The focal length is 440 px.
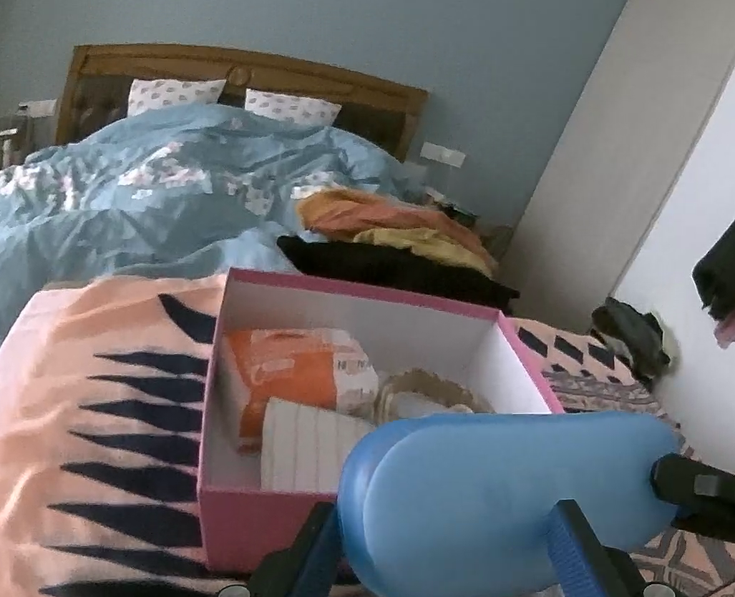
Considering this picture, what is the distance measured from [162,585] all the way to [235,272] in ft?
0.888

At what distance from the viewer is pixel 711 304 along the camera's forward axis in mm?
1252

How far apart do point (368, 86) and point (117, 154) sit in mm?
1174

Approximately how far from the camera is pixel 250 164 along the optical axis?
1446mm

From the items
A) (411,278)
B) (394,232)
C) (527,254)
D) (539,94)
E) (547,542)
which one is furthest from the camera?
(527,254)

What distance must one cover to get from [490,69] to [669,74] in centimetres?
90.7

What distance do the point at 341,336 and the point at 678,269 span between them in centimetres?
167.7

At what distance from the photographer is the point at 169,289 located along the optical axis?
0.532 m

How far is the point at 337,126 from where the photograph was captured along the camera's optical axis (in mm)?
1994

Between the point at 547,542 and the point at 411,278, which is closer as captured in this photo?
the point at 547,542

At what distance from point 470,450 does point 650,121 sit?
7.351ft

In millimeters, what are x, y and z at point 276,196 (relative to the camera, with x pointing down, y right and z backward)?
(-310, -274, -1279)

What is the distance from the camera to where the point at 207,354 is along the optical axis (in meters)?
0.449

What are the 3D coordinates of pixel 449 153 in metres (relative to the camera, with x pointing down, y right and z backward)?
(-0.798, 0.409, -2.279)

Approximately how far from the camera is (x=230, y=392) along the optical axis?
0.343 metres

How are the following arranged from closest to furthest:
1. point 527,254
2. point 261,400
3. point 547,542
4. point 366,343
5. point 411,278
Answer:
point 547,542 < point 261,400 < point 366,343 < point 411,278 < point 527,254

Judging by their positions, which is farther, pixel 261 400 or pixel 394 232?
pixel 394 232

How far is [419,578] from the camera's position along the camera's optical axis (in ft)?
0.306

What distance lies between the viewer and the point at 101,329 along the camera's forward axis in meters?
0.439

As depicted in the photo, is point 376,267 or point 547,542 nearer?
point 547,542

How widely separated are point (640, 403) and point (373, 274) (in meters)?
0.578

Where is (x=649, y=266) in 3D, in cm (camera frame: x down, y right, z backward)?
(-19.7, 119.9, -164.4)

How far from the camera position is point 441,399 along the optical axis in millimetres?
464
